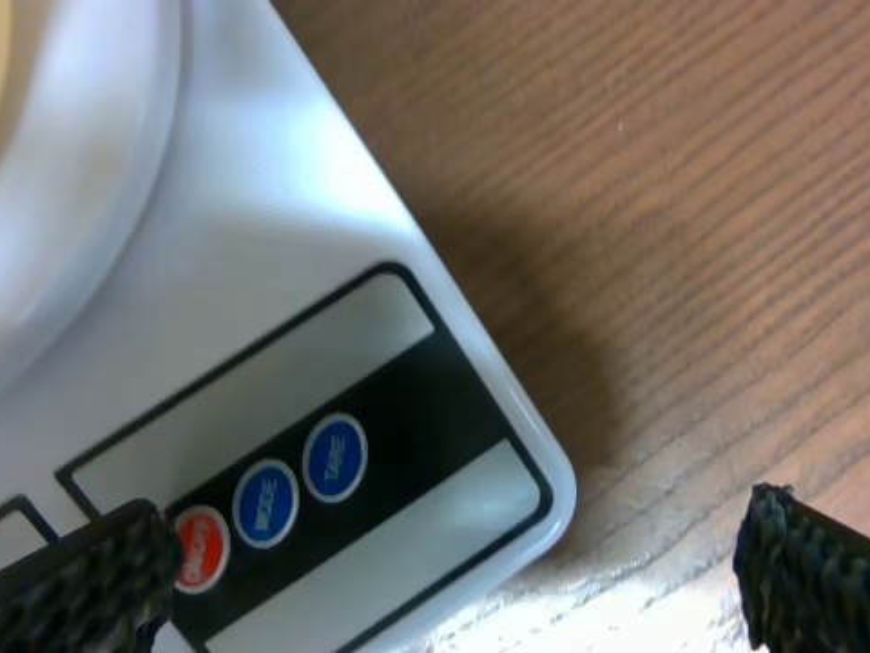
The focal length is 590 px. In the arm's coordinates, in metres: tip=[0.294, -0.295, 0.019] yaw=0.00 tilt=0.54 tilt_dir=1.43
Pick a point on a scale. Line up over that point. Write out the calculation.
Scale: at (270, 389)
Going straight down, the gripper lands at: (448, 519)
Error right in the image: about -0.031 m
Error up in the image: about 0.023 m
Image right, in the arm's axes = (cos(yaw), sin(yaw)) = (cos(0.00), sin(0.00)) = (1.000, 0.000)
Image up, in the arm's axes = (-sin(yaw), cos(yaw)) = (0.000, 1.000)
Move = error right * image right + error up * image up = -0.031 * (1.000, 0.000) + 0.023 * (0.000, 1.000) = (-0.031, 0.023) m
Target = tip + move = (0.294, -0.295) + (-0.031, 0.023) = (0.263, -0.272) m
Length of the move = sqrt((-0.031)^2 + 0.023^2) = 0.039 m
Lined up before the move (within 0.02 m)? 0.039 >= 0.02, so no
